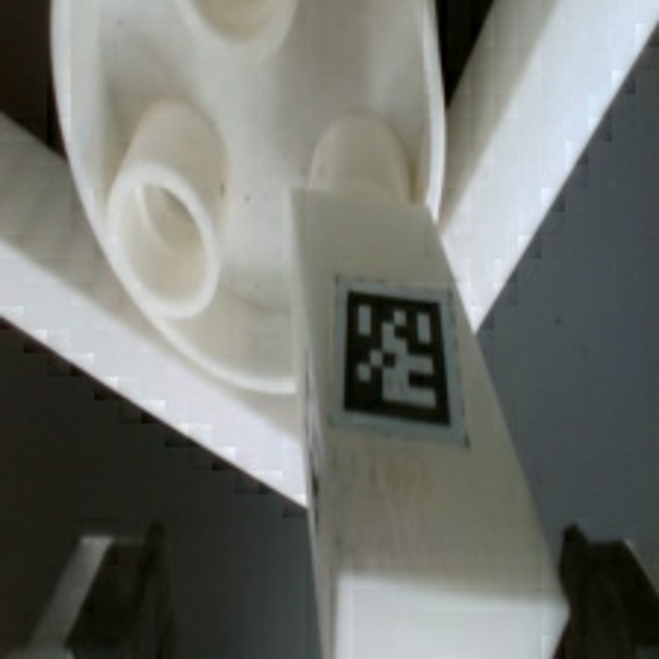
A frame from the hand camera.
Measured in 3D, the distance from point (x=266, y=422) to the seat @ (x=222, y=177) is 5.2 cm.
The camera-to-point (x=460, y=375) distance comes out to 9.3 cm.
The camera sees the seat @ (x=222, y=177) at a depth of 14.2 cm.
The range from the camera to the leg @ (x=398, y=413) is 8.8 cm.
